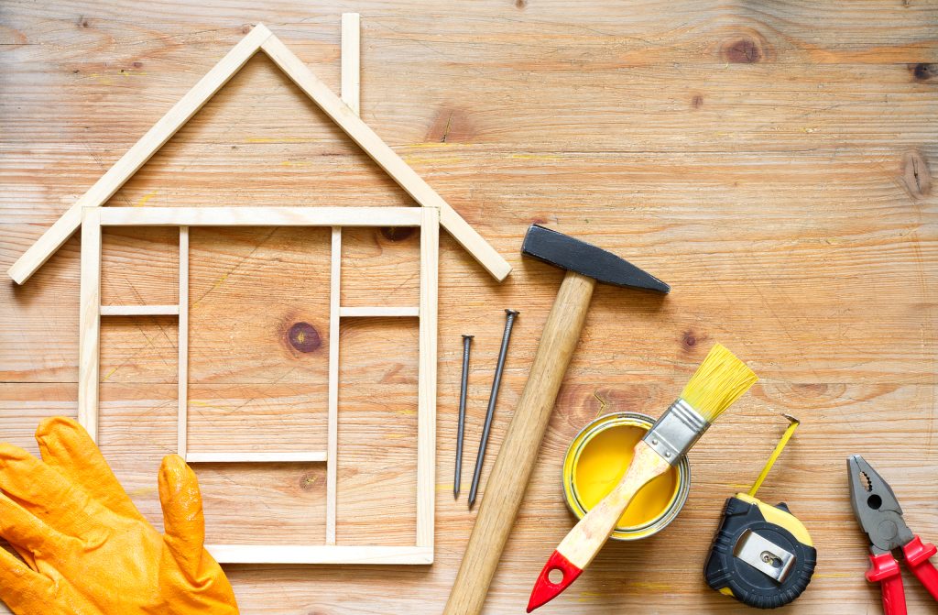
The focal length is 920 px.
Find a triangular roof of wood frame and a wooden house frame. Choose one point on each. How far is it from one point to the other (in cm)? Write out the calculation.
Triangular roof of wood frame: pixel (200, 99), depth ≈ 65.3 cm
Wooden house frame: pixel (276, 217), depth ≈ 64.6 cm
Gap in the image plane ≈ 10.1 cm
Depth gap = 65.3 − 64.6 = 0.7 cm
Total distance = √(gap in the image plane² + depth gap²) = √(10.1² + 0.7²) = 10.1 cm
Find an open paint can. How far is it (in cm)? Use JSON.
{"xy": [610, 466], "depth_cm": 64.5}
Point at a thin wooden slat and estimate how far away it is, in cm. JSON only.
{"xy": [428, 379], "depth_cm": 64.4}
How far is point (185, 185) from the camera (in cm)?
66.3
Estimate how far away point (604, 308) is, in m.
0.665
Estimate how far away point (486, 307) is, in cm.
66.4
